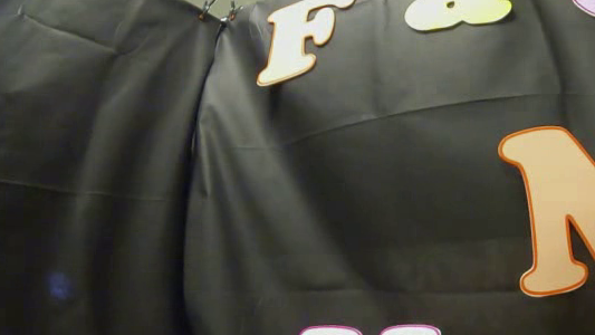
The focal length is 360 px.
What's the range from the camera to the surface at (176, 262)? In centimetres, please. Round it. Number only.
87

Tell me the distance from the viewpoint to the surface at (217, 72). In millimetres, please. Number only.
1113

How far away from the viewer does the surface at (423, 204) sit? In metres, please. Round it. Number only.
0.58

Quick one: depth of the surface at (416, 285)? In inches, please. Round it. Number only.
22

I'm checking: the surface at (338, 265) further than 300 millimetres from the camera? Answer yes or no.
yes

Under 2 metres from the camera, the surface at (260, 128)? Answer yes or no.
yes

